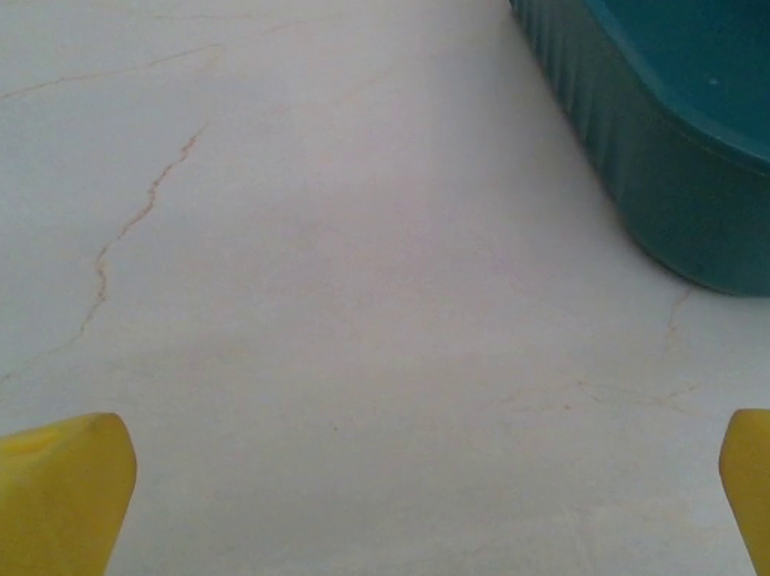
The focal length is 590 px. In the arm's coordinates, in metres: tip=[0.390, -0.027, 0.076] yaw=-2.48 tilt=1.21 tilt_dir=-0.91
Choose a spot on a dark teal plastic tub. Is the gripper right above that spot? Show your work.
Dark teal plastic tub: at (703, 6)
Spot straight below the gripper: (429, 549)
Error right in the image ~ 0.141 m
Error up in the image ~ 0.239 m
Image right, in the arm's axes = (cos(yaw), sin(yaw)) = (cos(-2.48), sin(-2.48)) = (-0.789, -0.614)
Image up, in the arm's axes = (-sin(yaw), cos(yaw)) = (0.614, -0.789)
Move = error right * image right + error up * image up = 0.141 * (-0.789, -0.614) + 0.239 * (0.614, -0.789) = (0.035, -0.275) m
New position = tip + move = (0.390, -0.027) + (0.035, -0.275) = (0.425, -0.302) m
Distance to move = sqrt(0.035**2 + (-0.275)**2) = 0.277 m
Lined up (within 0.02 m)? 0.277 >= 0.02, so no
